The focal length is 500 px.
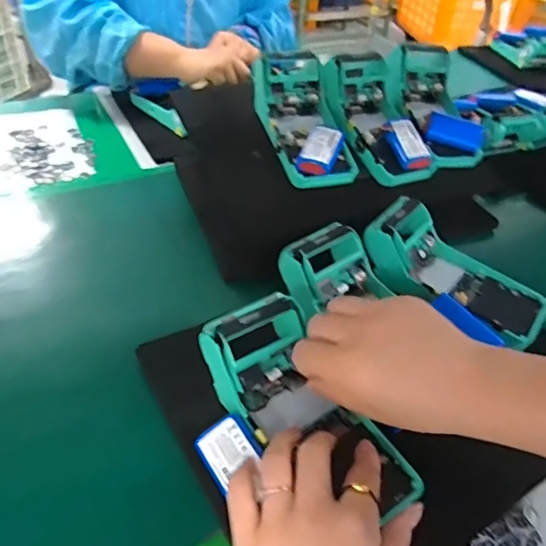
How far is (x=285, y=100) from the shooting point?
1.886 feet

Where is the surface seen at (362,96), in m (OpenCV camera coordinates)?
(0.107, -0.213, 0.599)

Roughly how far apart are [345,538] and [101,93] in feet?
2.588

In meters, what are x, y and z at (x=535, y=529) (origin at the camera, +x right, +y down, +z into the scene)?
(0.183, 0.179, 0.346)

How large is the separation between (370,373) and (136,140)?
56.3 centimetres

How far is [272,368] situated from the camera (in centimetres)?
37.2

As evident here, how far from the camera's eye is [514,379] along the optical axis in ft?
0.944

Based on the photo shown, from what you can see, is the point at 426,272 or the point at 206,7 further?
the point at 206,7

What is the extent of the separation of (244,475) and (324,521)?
5.4cm

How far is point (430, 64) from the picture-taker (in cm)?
62.7

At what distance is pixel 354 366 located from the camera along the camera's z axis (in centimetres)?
29.4

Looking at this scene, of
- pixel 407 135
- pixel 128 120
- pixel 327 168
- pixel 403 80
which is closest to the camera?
pixel 327 168

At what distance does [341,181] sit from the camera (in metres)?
0.532

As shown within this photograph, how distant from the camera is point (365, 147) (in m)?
0.563

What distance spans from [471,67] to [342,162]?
2.480 feet

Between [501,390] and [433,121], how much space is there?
0.406 m

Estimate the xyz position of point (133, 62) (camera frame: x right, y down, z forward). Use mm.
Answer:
(-203, -306, 723)

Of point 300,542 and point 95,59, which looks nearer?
point 300,542

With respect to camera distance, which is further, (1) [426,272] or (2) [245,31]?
(2) [245,31]

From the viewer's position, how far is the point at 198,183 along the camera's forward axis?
0.593m

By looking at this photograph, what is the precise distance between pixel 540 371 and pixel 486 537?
0.131 meters

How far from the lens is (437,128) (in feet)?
1.968

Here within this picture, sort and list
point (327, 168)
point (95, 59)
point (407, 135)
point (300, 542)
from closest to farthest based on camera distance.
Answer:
point (300, 542), point (327, 168), point (407, 135), point (95, 59)
